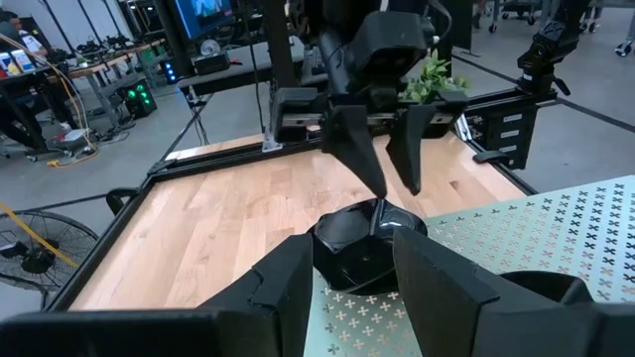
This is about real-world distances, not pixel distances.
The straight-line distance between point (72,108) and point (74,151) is 2.6 feet.
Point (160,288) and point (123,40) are 18.7 feet apart.
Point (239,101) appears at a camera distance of 14.5 feet.
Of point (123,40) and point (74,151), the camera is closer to point (74,151).
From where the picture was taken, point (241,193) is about 2.2 feet away.
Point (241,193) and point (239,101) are 13.2 feet apart.
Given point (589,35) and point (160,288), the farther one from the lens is point (589,35).
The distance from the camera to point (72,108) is 14.6 feet.
